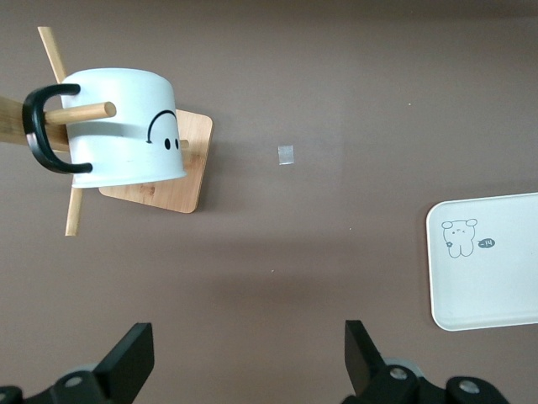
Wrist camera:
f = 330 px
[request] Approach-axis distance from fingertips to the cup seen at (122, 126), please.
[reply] 9.0 cm.
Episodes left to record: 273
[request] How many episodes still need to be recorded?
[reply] 273 episodes
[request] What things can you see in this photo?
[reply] I can see a white mug with a black handle, a wooden rack, a white tray, a small pale square on the brown surface and two black gripper fingers.
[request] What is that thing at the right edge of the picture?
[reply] A white tray with a cartoon drawing
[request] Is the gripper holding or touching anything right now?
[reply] No, its two black fingers are open and nothing is between them.
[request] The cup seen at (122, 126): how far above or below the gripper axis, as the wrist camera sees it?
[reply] Up by 11.4 cm.
